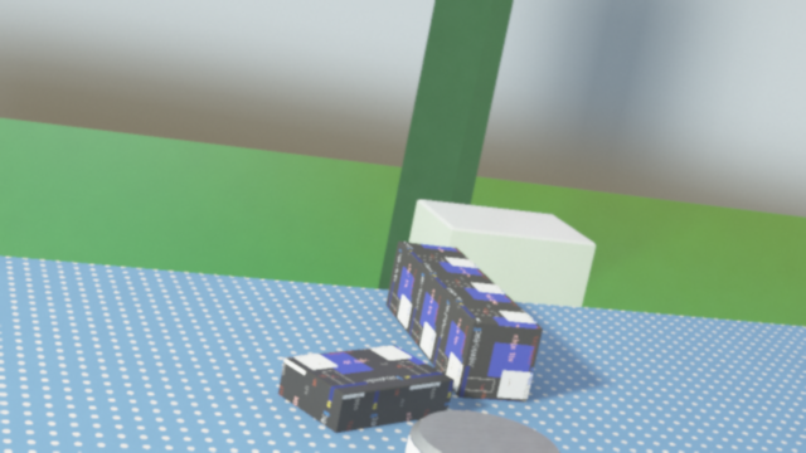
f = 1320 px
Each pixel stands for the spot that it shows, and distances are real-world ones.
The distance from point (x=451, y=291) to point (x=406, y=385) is 12.6 centimeters.
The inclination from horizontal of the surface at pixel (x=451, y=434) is 0°.
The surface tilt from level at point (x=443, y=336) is 90°.
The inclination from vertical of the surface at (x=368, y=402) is 0°.
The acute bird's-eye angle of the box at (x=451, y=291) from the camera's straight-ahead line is 19°.
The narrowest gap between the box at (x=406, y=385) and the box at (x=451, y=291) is 2.9 centimeters.
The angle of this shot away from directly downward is 76°.
